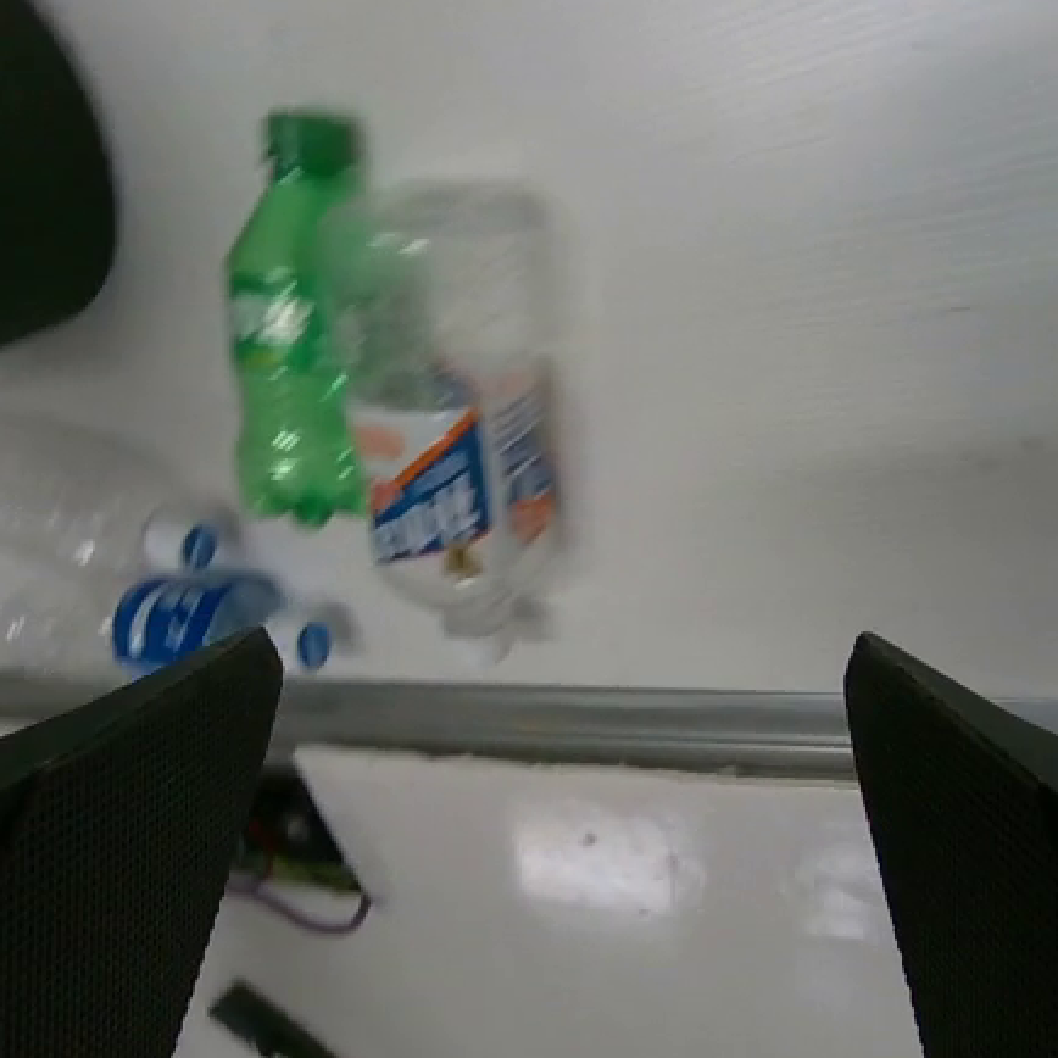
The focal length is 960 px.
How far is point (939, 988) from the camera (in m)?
0.107
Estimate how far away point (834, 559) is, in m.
0.374
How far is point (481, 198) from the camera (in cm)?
36.0
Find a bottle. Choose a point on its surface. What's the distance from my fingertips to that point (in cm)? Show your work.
Where the fingertips would meet: at (560, 640), depth: about 14.9 cm
Bottle: at (298, 471), depth: about 39.2 cm
Forward = object depth - fingertip depth = 39.2 - 14.9 = 24.3 cm
Right of the fingertips: about -11.8 cm
Down from the fingertips: about -4.2 cm
Distance = sqrt(forward^2 + right^2 + down^2) = sqrt(24.3^2 + (-11.8)^2 + (-4.2)^2) = 27.3 cm
